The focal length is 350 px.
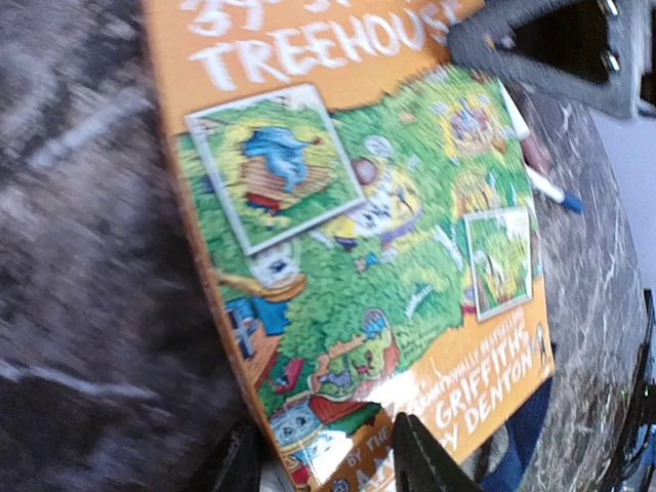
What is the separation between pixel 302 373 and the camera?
0.084 meters

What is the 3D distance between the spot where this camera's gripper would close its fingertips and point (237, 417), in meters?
0.028

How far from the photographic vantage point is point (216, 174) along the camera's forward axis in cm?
8.1

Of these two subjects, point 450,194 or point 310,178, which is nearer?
point 310,178

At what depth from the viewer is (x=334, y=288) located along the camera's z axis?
3.55 inches

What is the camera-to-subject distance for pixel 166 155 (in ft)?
0.318

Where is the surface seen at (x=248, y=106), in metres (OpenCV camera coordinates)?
(-0.018, -0.037, 0.085)

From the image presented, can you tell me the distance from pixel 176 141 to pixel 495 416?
0.479ft

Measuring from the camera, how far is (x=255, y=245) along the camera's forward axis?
0.083 meters

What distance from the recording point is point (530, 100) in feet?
0.753

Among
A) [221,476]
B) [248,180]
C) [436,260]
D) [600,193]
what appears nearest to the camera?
[221,476]

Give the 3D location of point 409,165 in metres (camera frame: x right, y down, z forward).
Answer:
(0.028, -0.025, 0.105)

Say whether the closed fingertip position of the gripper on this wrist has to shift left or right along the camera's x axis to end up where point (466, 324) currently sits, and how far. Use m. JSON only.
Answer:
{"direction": "right", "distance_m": 0.048}

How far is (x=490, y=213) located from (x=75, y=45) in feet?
0.523

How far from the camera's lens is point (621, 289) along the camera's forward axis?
0.300 metres

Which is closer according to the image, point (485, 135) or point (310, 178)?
point (310, 178)

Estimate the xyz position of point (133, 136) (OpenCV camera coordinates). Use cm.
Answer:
(-5.6, -3.3, 9.3)

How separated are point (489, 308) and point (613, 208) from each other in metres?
0.361

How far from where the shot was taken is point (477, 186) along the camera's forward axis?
11.8 centimetres

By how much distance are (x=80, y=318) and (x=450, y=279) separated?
0.112 metres

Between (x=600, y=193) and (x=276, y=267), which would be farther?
(x=600, y=193)

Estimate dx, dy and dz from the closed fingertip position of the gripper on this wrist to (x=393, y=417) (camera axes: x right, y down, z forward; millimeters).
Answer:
(19, -4, 2)

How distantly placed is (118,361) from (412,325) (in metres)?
0.085

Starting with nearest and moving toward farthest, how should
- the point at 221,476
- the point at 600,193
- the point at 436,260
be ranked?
1. the point at 221,476
2. the point at 436,260
3. the point at 600,193

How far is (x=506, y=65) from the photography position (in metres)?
0.100

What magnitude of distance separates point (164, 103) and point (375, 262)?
0.071m

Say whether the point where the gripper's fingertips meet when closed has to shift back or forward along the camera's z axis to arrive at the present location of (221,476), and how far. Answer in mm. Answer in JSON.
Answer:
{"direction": "back", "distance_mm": 30}
